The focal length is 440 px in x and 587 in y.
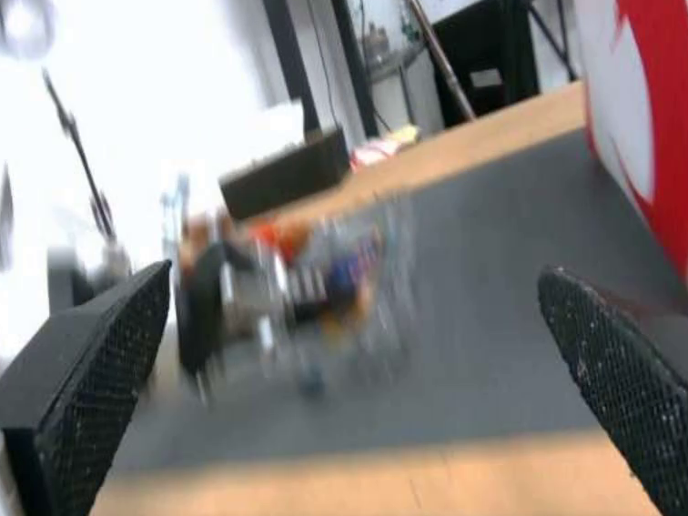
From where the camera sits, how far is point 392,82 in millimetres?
1861

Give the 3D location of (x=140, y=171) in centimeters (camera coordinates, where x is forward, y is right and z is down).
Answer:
(102.5, -48.7, -15.5)

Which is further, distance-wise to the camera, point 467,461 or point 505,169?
point 505,169

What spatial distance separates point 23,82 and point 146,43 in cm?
38.0

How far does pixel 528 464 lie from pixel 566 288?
0.367ft

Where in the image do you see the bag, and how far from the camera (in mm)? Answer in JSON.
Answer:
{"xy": [678, 64], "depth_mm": 190}

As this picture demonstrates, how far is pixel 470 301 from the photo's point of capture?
1.058ft

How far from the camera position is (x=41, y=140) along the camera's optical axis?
1072mm

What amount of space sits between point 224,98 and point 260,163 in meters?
0.169

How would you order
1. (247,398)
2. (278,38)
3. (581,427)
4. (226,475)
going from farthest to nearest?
(278,38) > (247,398) > (226,475) > (581,427)

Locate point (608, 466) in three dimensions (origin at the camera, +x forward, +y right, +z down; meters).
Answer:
(0.185, 0.107, 0.063)

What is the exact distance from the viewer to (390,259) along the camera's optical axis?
42.8 centimetres

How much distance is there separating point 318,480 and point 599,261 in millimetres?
214

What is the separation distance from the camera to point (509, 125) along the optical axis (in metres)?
0.679

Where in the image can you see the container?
[341,291]

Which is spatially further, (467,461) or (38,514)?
(467,461)

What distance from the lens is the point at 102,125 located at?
1.009 m

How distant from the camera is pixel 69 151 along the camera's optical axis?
1.059 metres

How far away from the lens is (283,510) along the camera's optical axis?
0.758ft
